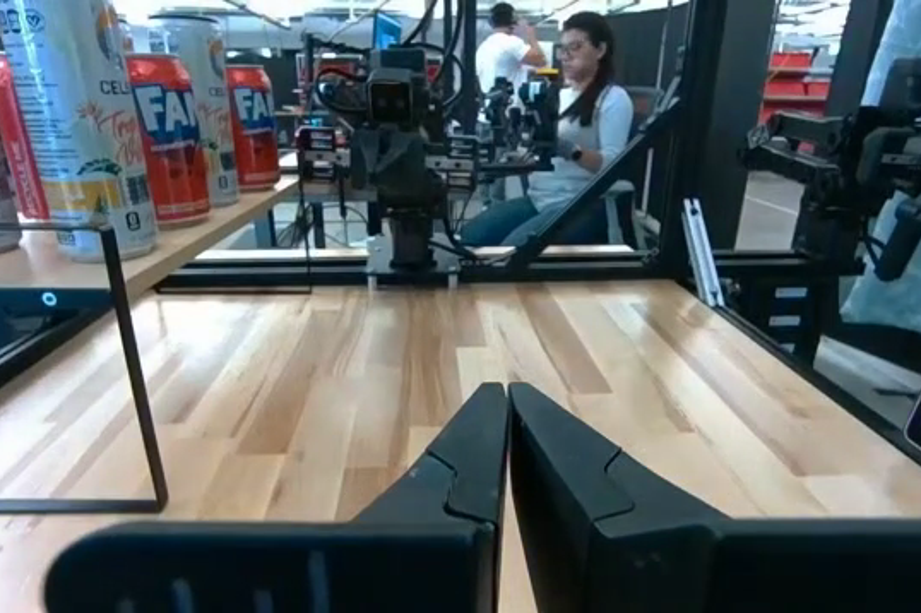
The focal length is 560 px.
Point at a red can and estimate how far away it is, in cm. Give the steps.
Location: (156, 74)
Edges: (156, 55), (187, 223)
Size in pixels = √((187 - 156)² + (223 - 55)²) = 171 px
True size ≈ 11.9 cm
Depth = focal length · true size / size in pixels = 560 · 11.9 / 171 = 39.0 cm
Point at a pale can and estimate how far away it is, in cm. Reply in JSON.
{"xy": [62, 35], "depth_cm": 29.2}
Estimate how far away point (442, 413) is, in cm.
45.5
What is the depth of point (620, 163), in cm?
72.1
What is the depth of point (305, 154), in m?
0.559
